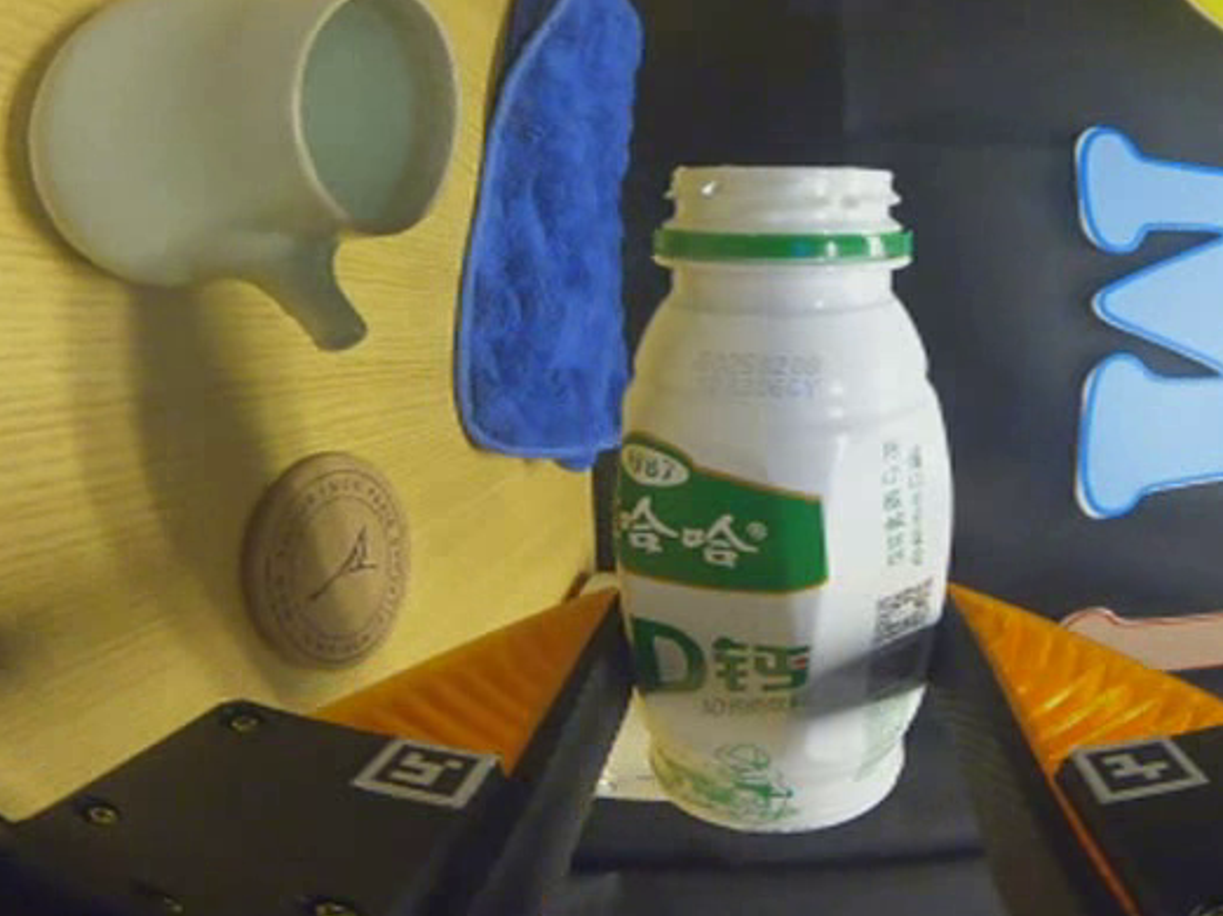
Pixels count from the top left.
1. Find a bottle. Give the pixel, then the depth in cm. Write "absent" for anything that's not in the picture.
(x=778, y=501), 11 cm
